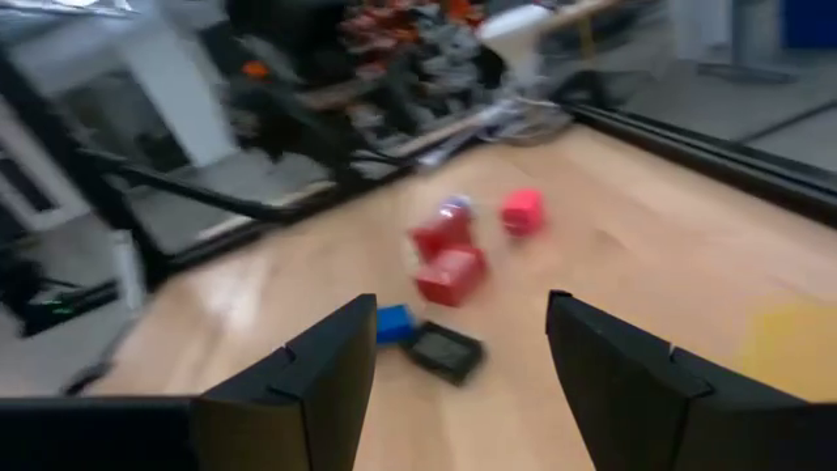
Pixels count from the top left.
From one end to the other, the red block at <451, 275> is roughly 6.6cm.
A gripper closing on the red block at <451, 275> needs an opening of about 4.3cm.
